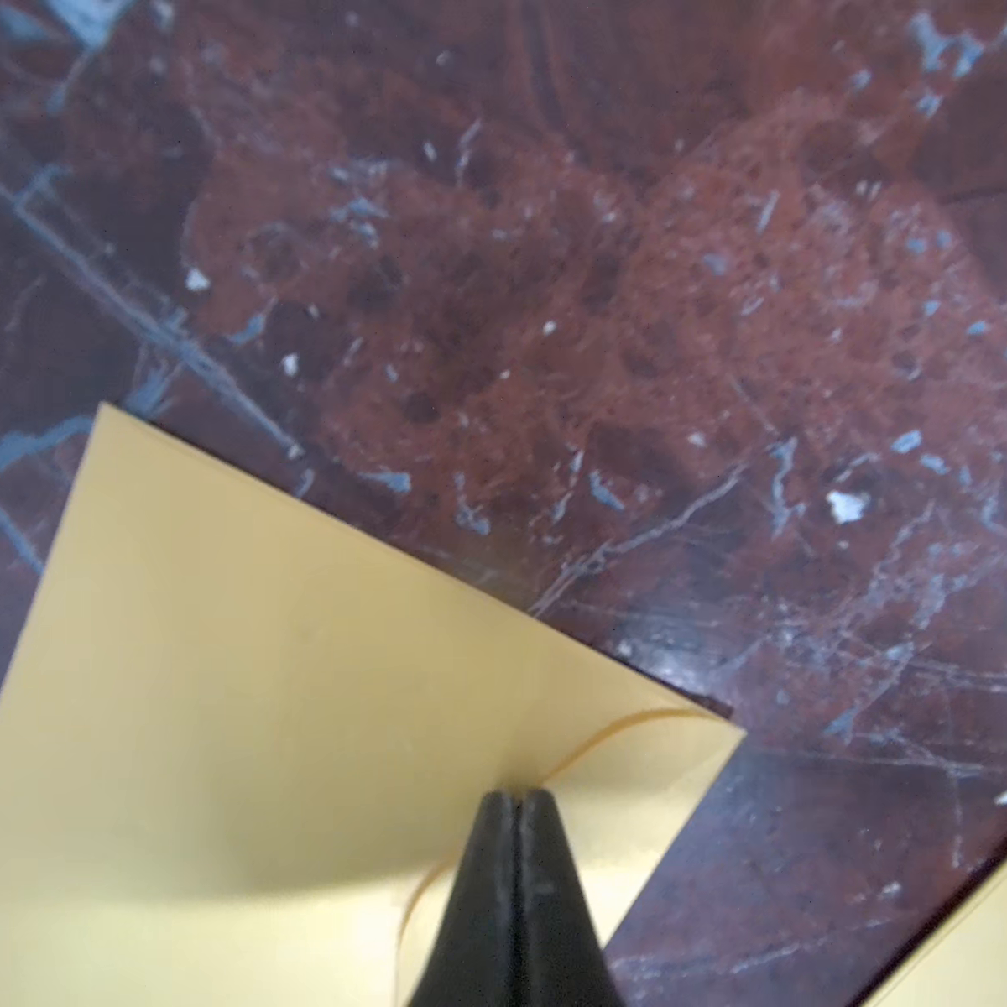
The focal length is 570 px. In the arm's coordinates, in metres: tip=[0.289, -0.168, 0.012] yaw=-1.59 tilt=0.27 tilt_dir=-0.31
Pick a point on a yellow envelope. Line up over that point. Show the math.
Yellow envelope: at (272, 704)
Going straight down, the gripper lands at: (516, 808)
Error right in the picture ~ -0.038 m
Error up in the picture ~ 0.021 m
Picture right, in the arm's axes = (cos(yaw), sin(yaw)) = (cos(-1.59), sin(-1.59)) = (-0.019, -1.000)
Picture up, in the arm's axes = (-sin(yaw), cos(yaw)) = (1.000, -0.019)
Move = error right * picture right + error up * picture up = -0.038 * (-0.019, -1.000) + 0.021 * (1.000, -0.019) = (0.022, 0.038) m
Goal = tip + move = (0.289, -0.168) + (0.022, 0.038) = (0.311, -0.130) m
Length of the move = sqrt(0.022**2 + 0.038**2) = 0.044 m
Lined up before moving (within 0.02 m)? 0.044 >= 0.02, so no
